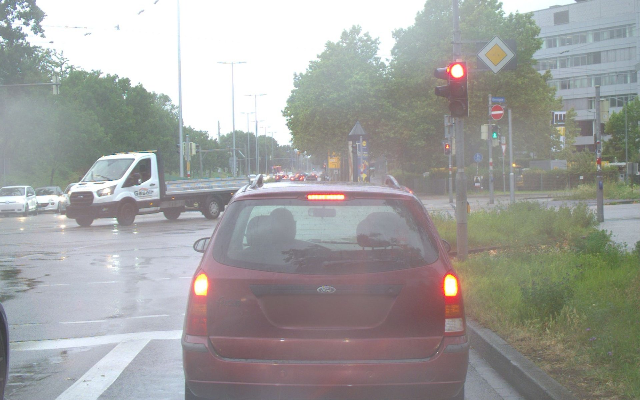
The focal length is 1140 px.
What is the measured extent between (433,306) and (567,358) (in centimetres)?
294

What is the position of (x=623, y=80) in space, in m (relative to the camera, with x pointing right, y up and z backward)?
(1.88, 0.71, -7.03)

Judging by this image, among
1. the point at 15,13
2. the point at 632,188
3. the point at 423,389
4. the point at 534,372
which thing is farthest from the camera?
the point at 15,13

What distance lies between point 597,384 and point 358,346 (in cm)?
225

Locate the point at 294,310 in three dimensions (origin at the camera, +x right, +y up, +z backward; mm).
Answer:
(-125, -604, -6080)

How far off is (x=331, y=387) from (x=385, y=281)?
0.63 meters

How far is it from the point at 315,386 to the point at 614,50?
287cm

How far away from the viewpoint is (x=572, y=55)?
715cm

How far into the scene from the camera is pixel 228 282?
6.13m

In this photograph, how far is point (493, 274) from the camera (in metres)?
13.3

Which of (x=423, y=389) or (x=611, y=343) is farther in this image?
(x=611, y=343)

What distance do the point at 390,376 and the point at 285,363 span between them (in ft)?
1.86

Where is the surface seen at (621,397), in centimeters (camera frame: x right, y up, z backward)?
(189, -125, -711)

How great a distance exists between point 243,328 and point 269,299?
203mm

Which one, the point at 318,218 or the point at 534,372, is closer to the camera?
the point at 318,218

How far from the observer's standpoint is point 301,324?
242 inches

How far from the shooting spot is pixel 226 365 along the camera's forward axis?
6.06 meters

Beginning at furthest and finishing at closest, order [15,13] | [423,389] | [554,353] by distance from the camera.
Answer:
1. [15,13]
2. [554,353]
3. [423,389]

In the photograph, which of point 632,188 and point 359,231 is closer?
point 359,231

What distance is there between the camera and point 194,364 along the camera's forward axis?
6084 mm

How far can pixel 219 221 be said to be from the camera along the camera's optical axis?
6189 millimetres

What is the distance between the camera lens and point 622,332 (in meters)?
9.15

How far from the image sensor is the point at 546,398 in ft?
24.4
